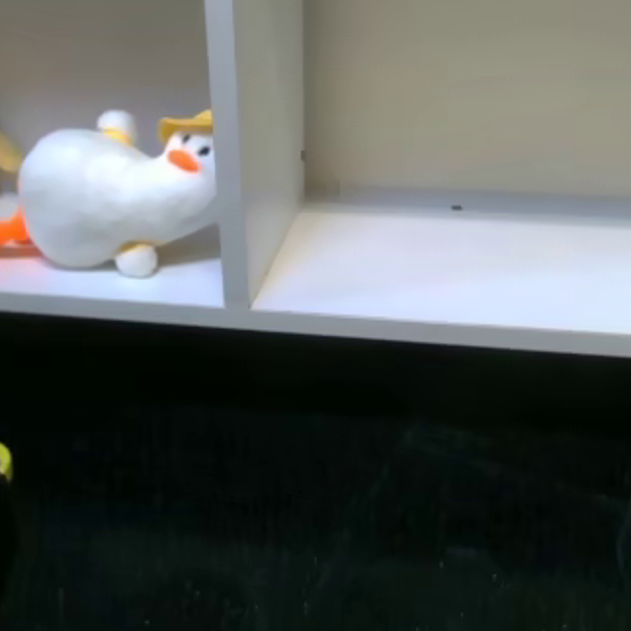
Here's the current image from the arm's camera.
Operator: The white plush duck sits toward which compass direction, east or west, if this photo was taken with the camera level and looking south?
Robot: east
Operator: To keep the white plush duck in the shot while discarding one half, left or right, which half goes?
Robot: right
